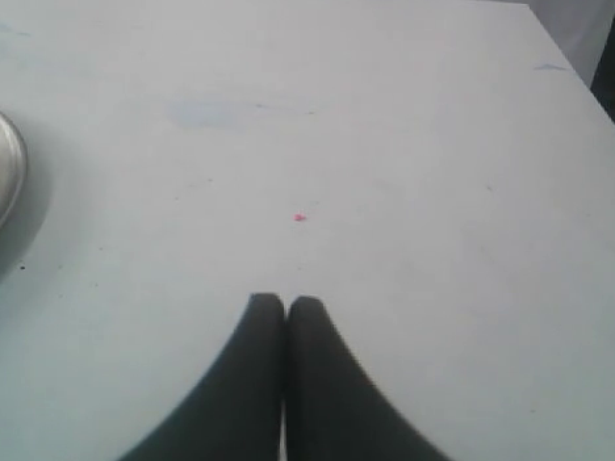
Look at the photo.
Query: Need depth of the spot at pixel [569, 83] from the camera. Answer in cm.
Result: 56.9 centimetres
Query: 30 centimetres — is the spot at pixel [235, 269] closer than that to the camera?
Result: nope
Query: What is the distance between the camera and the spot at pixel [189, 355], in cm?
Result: 32.3 centimetres
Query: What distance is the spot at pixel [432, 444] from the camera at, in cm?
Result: 6.9 centimetres
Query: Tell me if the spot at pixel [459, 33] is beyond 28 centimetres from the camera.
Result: yep
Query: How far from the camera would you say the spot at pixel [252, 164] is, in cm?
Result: 44.7 centimetres
